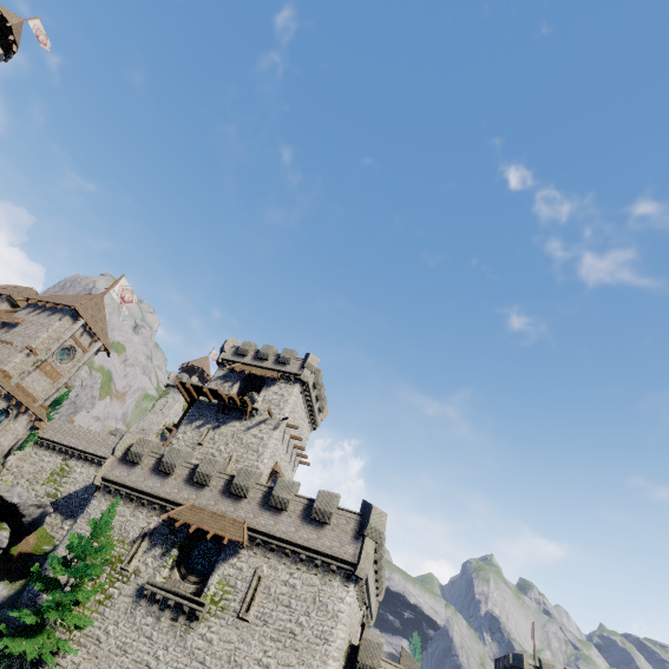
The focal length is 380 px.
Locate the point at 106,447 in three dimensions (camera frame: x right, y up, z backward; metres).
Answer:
(-26.99, -13.31, -44.93)

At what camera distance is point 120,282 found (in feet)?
151

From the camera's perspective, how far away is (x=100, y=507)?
27115 millimetres

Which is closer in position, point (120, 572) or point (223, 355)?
point (120, 572)

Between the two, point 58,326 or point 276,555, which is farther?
point 58,326

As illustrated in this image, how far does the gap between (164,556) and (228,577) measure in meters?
4.59

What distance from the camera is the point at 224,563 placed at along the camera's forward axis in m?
24.0

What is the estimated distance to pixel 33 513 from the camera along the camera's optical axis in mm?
31713

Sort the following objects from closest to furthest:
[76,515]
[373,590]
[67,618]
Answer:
1. [67,618]
2. [373,590]
3. [76,515]

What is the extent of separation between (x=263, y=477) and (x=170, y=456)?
931 centimetres

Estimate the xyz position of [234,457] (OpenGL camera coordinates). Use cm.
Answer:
(-917, -1107, -3458)

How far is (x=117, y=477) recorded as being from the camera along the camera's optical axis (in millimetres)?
28156

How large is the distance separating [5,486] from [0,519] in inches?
111

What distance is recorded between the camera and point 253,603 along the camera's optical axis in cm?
2237

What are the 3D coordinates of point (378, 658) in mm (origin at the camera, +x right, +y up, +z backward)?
(2552, -19292, -23123)

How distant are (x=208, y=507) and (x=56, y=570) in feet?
27.6

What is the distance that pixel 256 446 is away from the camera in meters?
35.2

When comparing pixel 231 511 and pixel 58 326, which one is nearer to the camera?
pixel 231 511

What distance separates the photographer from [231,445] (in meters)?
35.6

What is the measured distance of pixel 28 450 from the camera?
46227mm

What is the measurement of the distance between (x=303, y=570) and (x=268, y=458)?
41.3 ft

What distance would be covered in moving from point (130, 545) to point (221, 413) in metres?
14.3

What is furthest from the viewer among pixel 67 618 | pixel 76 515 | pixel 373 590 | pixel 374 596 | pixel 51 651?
pixel 76 515
